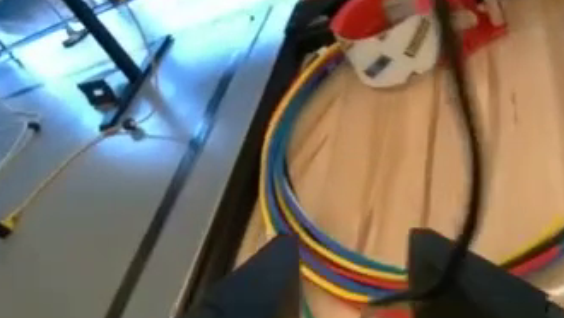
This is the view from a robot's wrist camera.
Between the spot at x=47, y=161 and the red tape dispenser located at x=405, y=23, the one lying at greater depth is the spot at x=47, y=161.
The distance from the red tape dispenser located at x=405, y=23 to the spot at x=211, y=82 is 2.20 m.
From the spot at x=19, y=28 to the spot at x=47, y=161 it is 1.78 m.
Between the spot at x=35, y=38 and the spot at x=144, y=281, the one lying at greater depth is the spot at x=35, y=38.
